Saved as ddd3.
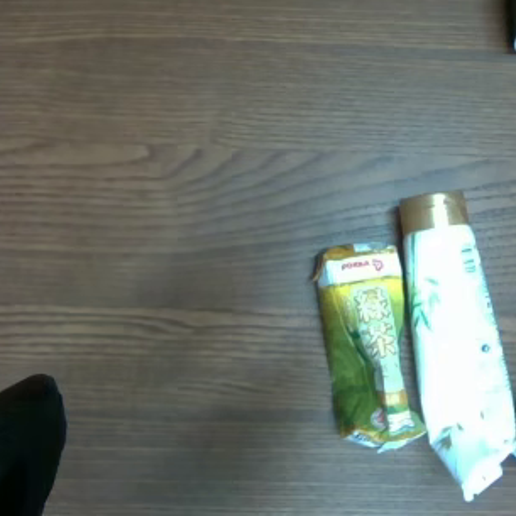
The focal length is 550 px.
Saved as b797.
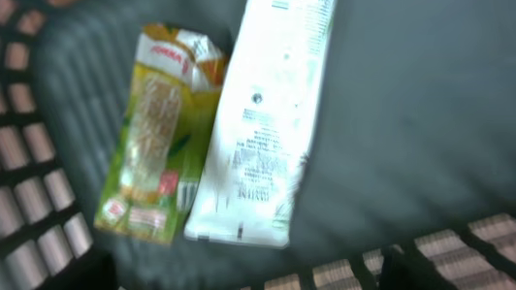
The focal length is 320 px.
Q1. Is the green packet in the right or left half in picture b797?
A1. Left.

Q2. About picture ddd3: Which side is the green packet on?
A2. Right.

